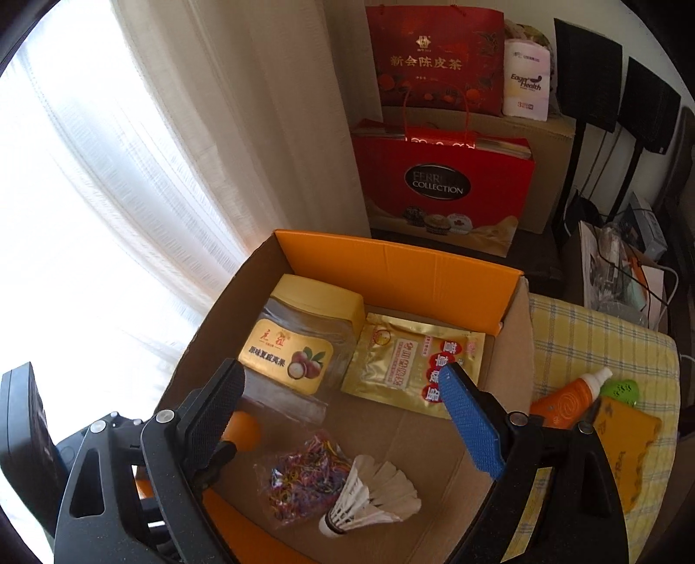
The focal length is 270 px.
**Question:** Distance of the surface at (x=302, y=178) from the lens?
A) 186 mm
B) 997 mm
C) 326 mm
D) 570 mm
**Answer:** C

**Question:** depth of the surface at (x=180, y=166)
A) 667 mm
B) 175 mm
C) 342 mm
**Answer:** B

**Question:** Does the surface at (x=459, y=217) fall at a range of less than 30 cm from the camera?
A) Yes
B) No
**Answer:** B

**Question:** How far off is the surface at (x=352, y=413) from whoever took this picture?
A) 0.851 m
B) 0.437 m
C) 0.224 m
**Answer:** C

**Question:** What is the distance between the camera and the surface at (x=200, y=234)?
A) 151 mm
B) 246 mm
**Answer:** B

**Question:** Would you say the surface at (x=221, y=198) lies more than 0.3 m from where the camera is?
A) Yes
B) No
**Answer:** B

